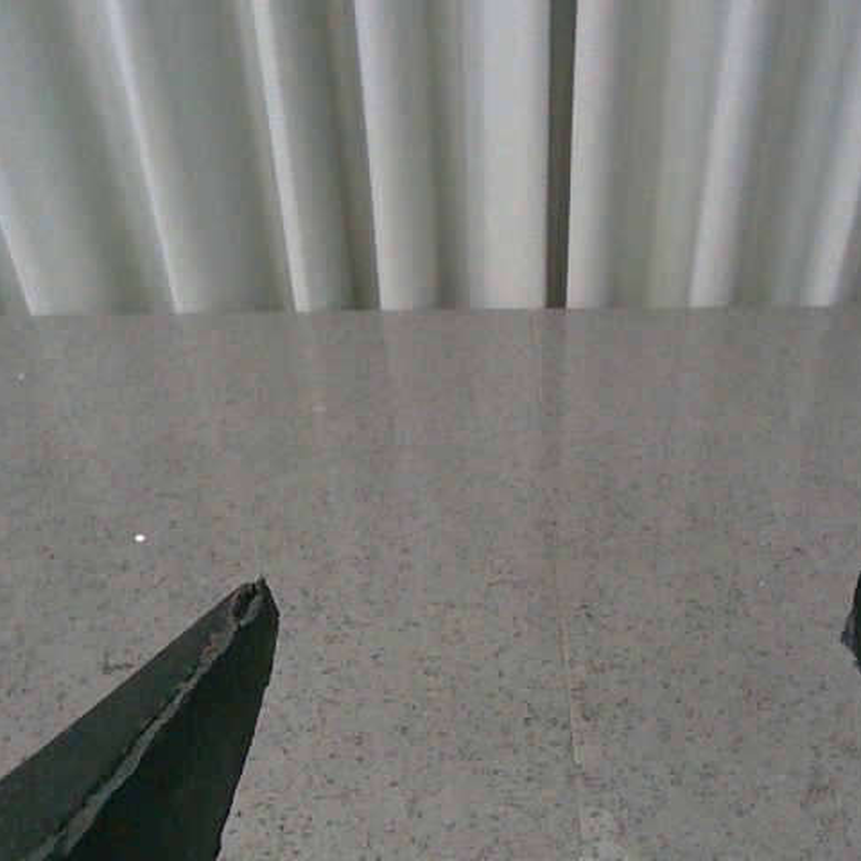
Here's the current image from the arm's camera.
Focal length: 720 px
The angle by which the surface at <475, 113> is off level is 89°.
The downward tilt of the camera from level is 30°.
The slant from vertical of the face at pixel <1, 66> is 3°.
